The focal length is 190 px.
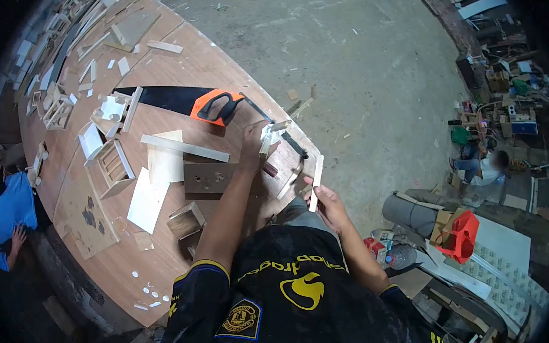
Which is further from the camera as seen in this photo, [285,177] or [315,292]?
[285,177]

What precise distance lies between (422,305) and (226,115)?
9.548 ft

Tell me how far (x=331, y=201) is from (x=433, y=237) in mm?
1199

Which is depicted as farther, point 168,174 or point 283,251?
point 168,174

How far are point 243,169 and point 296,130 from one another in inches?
9.74

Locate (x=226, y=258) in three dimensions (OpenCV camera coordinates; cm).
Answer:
(-9.5, 17.2, 34.7)

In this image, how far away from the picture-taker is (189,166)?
1.919ft

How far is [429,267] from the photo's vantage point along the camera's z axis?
4.758 ft

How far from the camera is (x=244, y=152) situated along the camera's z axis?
1.697ft

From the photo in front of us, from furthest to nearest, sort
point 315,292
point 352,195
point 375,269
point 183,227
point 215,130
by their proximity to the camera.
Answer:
point 352,195 > point 215,130 > point 183,227 > point 375,269 > point 315,292

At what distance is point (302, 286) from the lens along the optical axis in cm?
27.6

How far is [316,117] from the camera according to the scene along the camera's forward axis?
1472 millimetres

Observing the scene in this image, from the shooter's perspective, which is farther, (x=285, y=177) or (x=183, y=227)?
(x=285, y=177)

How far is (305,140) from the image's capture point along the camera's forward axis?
64.5 centimetres

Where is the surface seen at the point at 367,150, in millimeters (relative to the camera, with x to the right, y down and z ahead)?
(823, -202, 1580)

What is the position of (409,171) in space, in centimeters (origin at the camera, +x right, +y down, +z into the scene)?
(142.0, -2.0, 168.0)

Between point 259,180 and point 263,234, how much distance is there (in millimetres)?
182

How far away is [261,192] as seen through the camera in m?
0.640

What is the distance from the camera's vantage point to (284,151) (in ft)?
2.100

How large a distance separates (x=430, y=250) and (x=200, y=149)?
7.726ft

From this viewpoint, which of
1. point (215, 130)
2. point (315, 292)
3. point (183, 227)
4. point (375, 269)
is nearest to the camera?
point (315, 292)

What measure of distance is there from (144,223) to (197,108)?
453 millimetres

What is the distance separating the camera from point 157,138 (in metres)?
0.562
